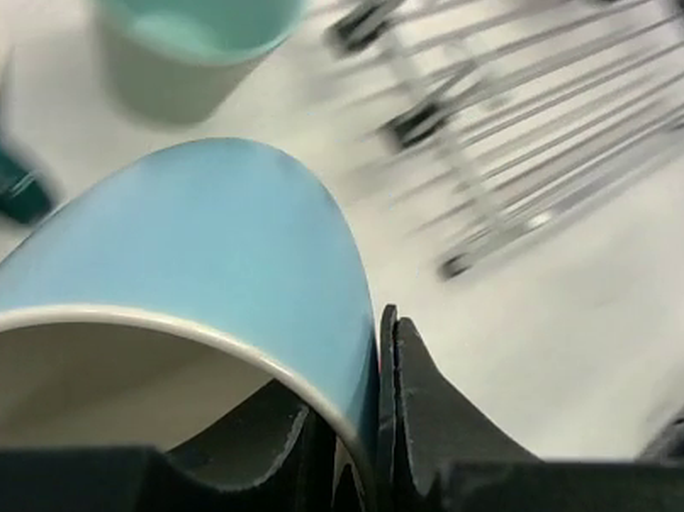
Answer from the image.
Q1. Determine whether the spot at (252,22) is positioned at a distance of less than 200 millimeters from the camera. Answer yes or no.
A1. No

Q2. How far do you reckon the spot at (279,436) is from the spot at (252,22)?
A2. 324 millimeters

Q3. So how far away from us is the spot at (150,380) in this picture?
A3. 172 millimeters

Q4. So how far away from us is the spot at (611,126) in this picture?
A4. 548 millimeters

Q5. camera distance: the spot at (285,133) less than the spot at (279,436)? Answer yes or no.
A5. No

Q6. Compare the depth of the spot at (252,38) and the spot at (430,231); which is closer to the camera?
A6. The spot at (252,38)

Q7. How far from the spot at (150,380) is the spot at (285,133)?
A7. 281 millimeters

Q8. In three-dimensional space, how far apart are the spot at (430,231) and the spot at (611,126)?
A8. 218 millimeters

